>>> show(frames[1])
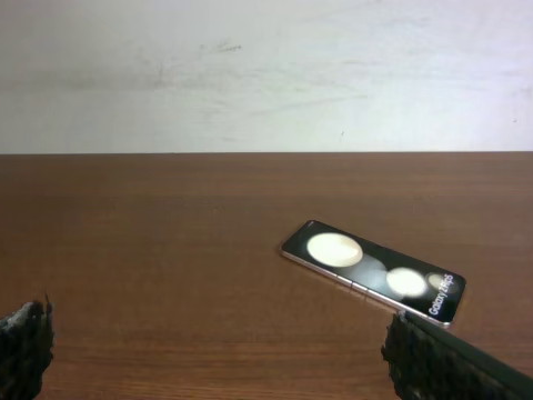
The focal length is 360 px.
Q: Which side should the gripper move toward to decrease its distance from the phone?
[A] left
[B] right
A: B
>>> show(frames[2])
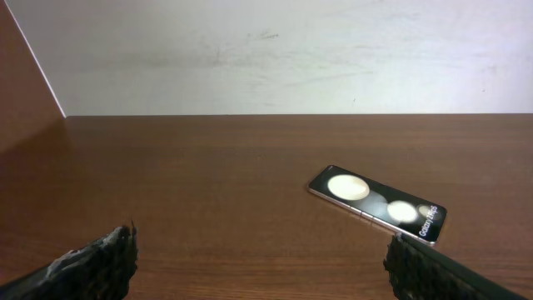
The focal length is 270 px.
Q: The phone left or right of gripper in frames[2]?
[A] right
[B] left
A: A
